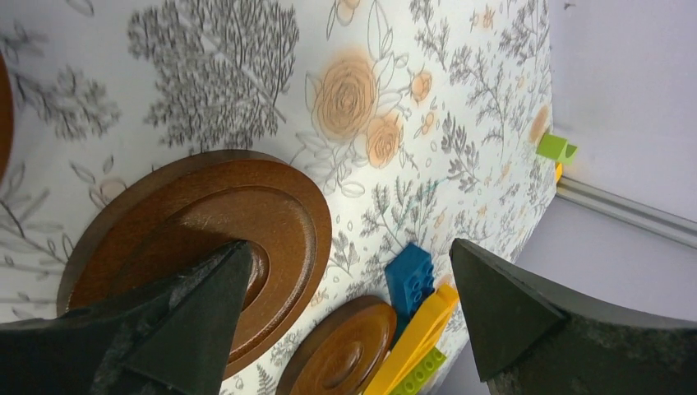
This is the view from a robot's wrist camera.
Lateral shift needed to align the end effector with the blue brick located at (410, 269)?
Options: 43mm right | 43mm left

43mm right

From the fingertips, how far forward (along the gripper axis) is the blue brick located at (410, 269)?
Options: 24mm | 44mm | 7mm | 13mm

44mm

